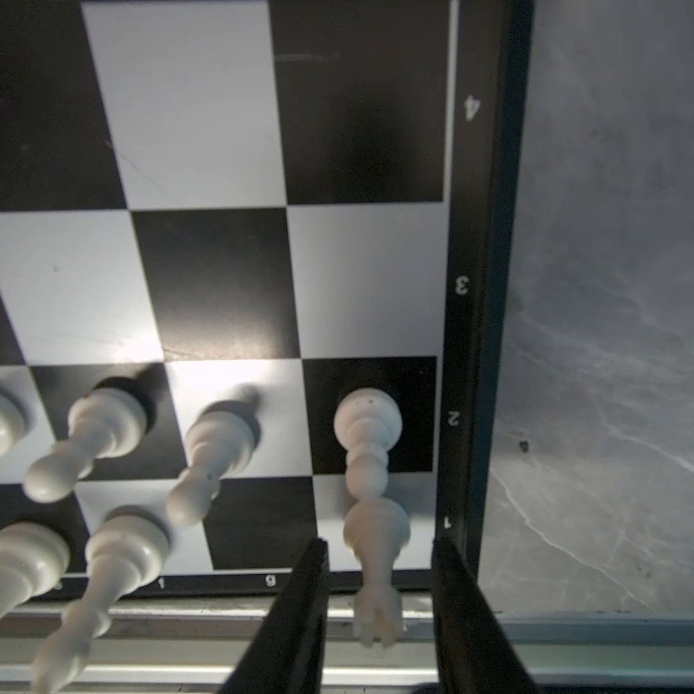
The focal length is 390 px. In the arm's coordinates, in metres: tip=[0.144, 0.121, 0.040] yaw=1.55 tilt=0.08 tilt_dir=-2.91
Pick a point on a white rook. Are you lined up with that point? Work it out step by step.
White rook: pixel (376, 594)
Going straight down, the gripper lands at: (374, 558)
Offset right in the image ≈ 0.001 m
Offset up in the image ≈ 0.001 m
Image right, in the arm's axes = (cos(yaw), sin(yaw)) = (cos(1.55), sin(1.55)) = (0.021, 1.000)
Image up, in the arm's axes = (-sin(yaw), cos(yaw)) = (-1.000, 0.021)
Move = offset right * image right + offset up * image up = 0.001 * (0.021, 1.000) + 0.001 * (-1.000, 0.021) = (-0.001, 0.001) m
New position = tip + move = (0.144, 0.121) + (-0.001, 0.001) = (0.143, 0.122) m
Distance to move = sqrt((-0.001)^2 + 0.001^2) = 0.001 m
Lined up (within 0.02 m)? 0.001 < 0.02, so yes
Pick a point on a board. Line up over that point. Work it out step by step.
Board: pixel (482, 301)
Going straight down, the gripper lands at: (374, 558)
Offset right in the image ≈ 0.024 m
Offset up in the image ≈ 0.056 m
Image right, in the arm's axes = (cos(yaw), sin(yaw)) = (cos(1.55), sin(1.55)) = (0.021, 1.000)
Image up, in the arm's axes = (-sin(yaw), cos(yaw)) = (-1.000, 0.021)
Move = offset right * image right + offset up * image up = 0.024 * (0.021, 1.000) + 0.056 * (-1.000, 0.021) = (-0.055, 0.025) m
New position = tip + move = (0.144, 0.121) + (-0.055, 0.025) = (0.089, 0.146) m
Distance to move = sqrt((-0.055)^2 + 0.025^2) = 0.060 m
Already lined up (within 0.02 m)? 0.060 >= 0.02, so no
